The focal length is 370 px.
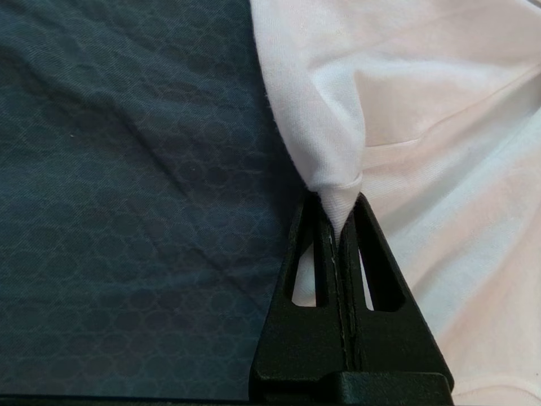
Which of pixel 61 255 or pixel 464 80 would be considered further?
pixel 464 80

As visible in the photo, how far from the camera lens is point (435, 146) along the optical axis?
5.28 inches

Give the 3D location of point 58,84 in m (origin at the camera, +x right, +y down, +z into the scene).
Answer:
(-0.058, -0.032, 0.105)

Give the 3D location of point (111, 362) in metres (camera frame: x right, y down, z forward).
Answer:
(-0.046, 0.047, 0.110)

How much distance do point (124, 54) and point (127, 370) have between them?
0.093 meters

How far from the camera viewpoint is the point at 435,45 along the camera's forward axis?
0.133m

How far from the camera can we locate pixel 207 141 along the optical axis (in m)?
0.116

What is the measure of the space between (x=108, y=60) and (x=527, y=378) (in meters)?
0.207

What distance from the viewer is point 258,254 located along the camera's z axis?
0.399 feet

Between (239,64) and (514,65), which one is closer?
(239,64)

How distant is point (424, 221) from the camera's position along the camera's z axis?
5.11 inches

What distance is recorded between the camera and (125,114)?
11.0 cm

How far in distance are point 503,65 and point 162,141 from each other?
0.136 metres

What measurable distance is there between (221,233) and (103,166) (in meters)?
0.039

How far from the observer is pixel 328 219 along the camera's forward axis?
109mm

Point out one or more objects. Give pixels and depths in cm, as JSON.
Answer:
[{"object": "white fabric", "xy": [338, 203], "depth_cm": 10.9}]

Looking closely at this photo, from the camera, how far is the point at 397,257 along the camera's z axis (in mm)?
126

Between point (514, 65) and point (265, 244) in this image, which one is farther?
point (514, 65)
